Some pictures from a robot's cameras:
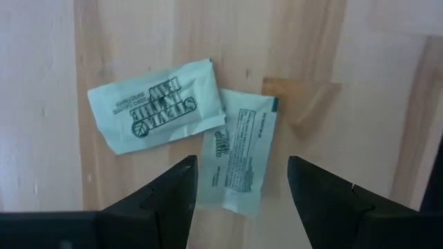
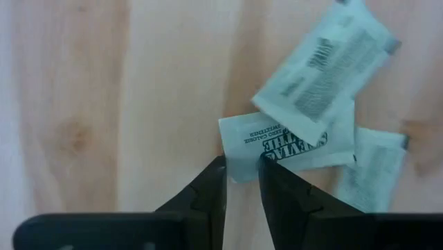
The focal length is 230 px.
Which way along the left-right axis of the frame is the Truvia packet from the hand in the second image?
Right.
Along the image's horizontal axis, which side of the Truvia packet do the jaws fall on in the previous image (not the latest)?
Right.
